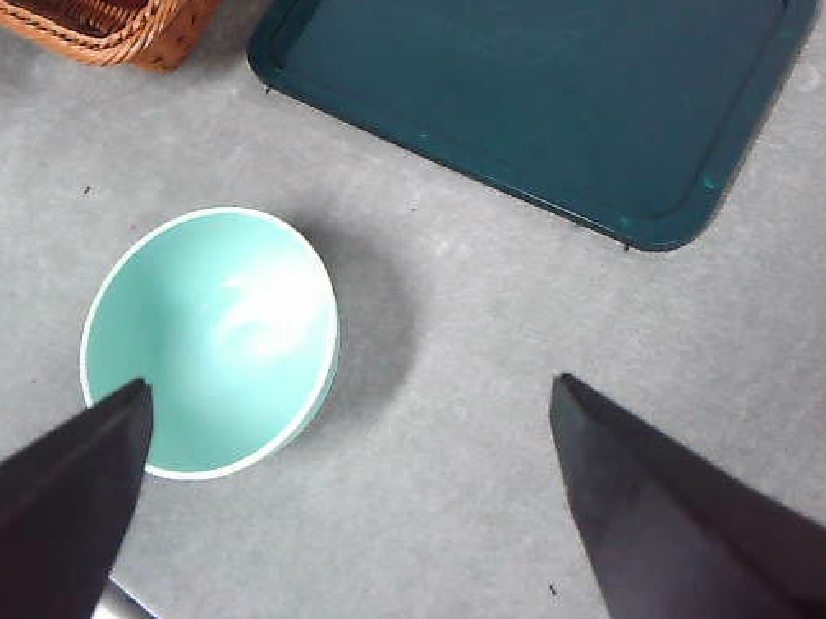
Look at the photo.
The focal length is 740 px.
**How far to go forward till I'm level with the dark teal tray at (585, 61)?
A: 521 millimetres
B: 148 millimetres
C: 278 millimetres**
C

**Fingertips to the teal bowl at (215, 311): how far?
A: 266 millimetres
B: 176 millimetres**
A

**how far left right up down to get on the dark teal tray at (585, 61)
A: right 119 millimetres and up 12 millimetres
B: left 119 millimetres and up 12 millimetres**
A

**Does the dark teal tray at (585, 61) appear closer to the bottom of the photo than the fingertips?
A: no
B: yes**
A

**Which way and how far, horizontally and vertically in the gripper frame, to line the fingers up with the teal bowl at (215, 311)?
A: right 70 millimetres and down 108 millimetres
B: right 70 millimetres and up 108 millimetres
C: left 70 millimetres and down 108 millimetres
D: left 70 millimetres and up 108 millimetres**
C

